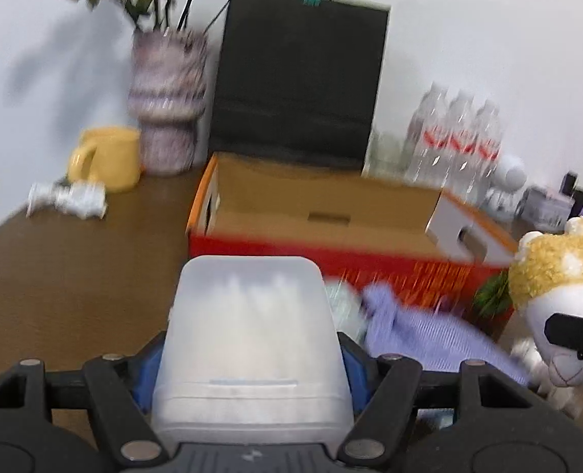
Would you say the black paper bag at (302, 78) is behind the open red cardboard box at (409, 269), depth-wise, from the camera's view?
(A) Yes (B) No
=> (A) Yes
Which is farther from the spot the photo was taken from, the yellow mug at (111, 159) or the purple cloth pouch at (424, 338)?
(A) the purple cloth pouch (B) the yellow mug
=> (B) the yellow mug
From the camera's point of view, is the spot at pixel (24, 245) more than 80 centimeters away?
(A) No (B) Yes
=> (A) No
